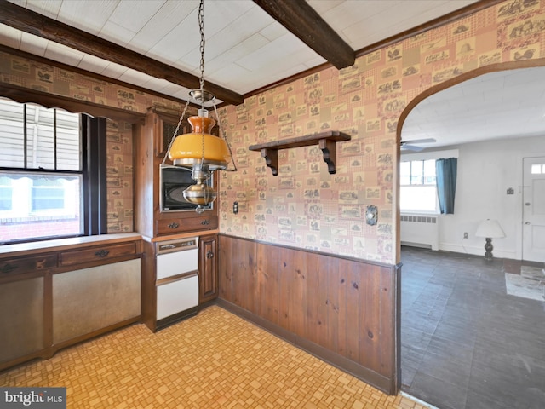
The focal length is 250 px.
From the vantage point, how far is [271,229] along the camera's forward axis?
8.31ft

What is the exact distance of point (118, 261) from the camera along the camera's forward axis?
2463mm

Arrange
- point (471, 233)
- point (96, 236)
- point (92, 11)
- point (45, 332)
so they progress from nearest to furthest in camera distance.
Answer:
1. point (92, 11)
2. point (45, 332)
3. point (96, 236)
4. point (471, 233)

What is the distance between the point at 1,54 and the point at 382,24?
2.74 m

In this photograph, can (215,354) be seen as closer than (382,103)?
No

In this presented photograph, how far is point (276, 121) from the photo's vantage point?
2465 mm

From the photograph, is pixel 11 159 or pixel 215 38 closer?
pixel 215 38

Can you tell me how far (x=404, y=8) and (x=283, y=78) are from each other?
3.70 ft

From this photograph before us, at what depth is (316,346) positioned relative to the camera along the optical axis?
7.05ft

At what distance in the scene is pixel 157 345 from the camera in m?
2.27

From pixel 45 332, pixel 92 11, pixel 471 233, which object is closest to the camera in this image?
pixel 92 11

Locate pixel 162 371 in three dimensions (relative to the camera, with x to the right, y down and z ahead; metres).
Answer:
(-0.86, 1.30, 1.95)

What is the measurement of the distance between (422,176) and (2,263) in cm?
722

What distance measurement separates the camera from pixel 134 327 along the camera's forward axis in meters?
2.57

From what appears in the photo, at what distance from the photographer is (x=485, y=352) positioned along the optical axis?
217 cm

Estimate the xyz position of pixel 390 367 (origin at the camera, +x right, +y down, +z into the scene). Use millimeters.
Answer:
(822, 1136, 1738)

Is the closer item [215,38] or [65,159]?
[215,38]

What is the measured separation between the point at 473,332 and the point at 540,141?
451 cm

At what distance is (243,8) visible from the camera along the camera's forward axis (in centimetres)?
146

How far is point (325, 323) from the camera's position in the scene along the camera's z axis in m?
2.09

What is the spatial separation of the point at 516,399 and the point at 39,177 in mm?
4153

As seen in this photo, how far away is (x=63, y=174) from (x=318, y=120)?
246 centimetres

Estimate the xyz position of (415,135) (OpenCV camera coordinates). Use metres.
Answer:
(2.64, -1.26, 4.59)
